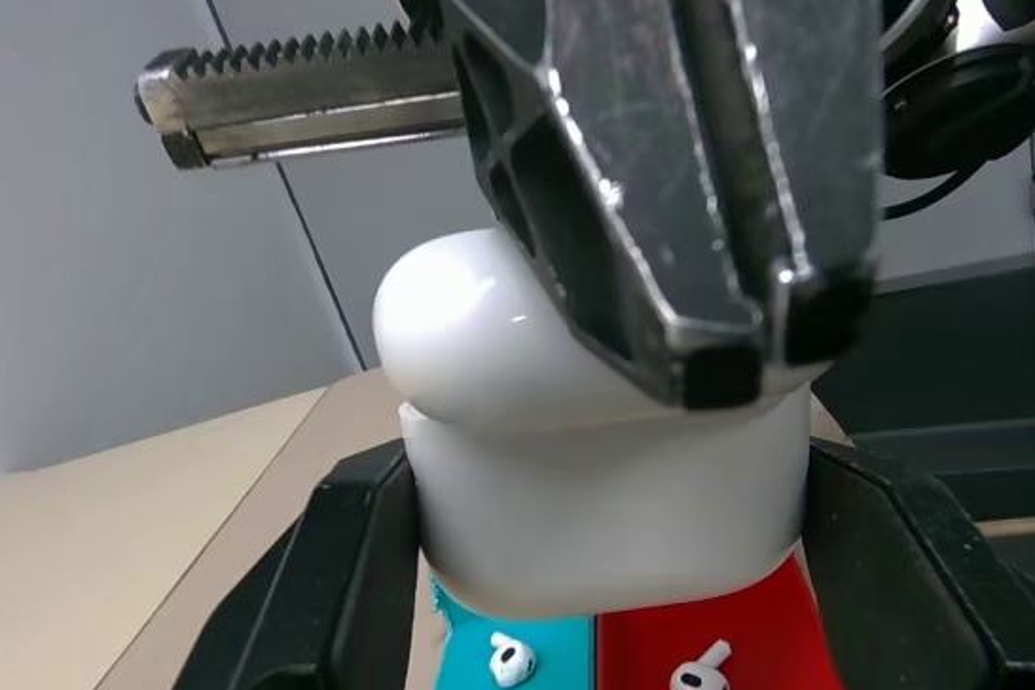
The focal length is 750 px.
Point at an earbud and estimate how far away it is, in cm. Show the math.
Location: (698, 685)
Endpoints: (674, 676), (725, 678)
Span in pixels = √((725 - 674)² + (678 - 676)²) = 51 px
Real span ≈ 1.6 cm
Depth = focal length × real span / span in pixels = 750 × 1.6 / 51 = 23.5 cm
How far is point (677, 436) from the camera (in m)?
0.083
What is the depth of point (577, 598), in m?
0.091
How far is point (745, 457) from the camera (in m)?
0.084
